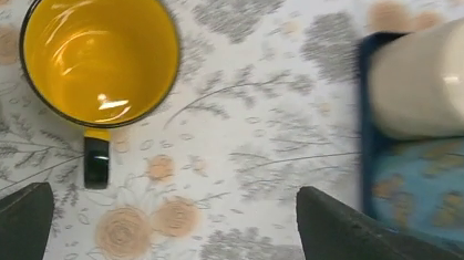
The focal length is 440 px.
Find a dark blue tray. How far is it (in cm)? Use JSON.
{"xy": [374, 143], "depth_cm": 36.1}
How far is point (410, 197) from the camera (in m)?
0.306
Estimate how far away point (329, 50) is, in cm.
36.2
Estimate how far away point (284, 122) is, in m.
0.349
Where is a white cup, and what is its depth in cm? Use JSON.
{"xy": [457, 78], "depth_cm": 28.2}
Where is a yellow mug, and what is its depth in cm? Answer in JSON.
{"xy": [101, 49], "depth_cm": 31.3}
